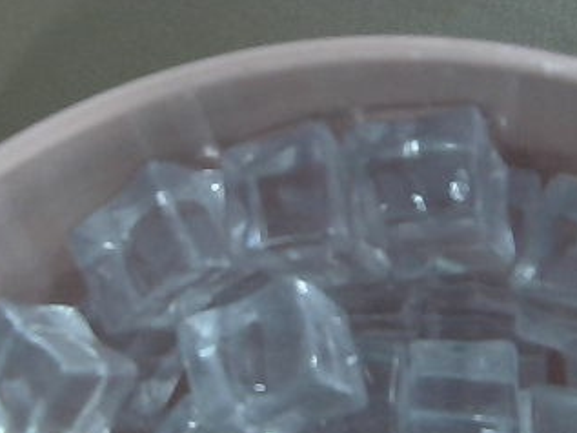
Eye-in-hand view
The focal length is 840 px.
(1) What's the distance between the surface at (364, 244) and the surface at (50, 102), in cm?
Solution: Somewhere around 10cm.
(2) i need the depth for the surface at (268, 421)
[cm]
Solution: 15cm, roughly.
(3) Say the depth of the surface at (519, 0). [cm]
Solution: Roughly 22cm.
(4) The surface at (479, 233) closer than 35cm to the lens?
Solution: Yes
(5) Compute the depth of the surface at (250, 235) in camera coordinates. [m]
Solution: I'd estimate 0.14m.
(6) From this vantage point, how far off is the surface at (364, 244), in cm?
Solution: The surface at (364, 244) sits about 14cm away.
